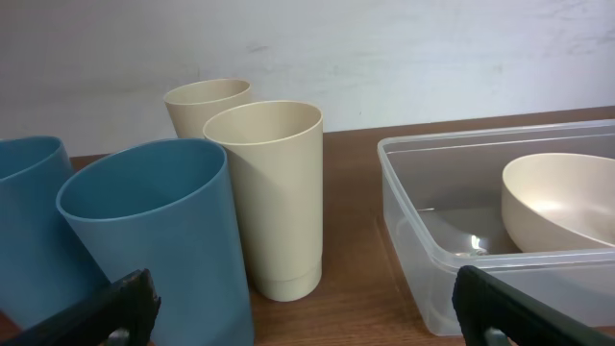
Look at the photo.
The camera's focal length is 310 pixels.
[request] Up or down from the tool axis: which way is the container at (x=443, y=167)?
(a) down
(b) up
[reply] a
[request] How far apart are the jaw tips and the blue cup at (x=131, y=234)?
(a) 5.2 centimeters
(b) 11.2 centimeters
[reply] b
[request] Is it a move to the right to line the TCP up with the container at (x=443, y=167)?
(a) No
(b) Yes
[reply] b
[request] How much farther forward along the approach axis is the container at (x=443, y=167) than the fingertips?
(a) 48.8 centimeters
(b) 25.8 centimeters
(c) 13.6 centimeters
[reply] b
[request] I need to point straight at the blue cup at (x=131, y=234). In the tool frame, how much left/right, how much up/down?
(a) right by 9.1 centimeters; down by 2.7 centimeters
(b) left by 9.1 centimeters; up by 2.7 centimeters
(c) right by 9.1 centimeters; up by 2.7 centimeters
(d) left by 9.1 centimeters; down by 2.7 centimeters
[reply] d
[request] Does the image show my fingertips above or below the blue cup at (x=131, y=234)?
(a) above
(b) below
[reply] b
